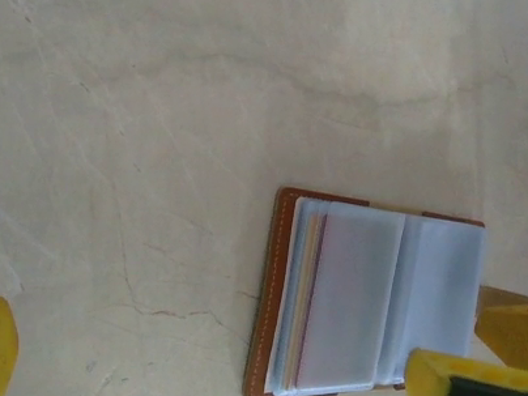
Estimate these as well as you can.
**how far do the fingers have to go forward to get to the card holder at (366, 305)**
0.138 meters

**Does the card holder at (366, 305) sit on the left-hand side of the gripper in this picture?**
no

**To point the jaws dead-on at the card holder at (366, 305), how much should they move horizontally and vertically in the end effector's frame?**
0.053 meters to the right, 0.133 meters down

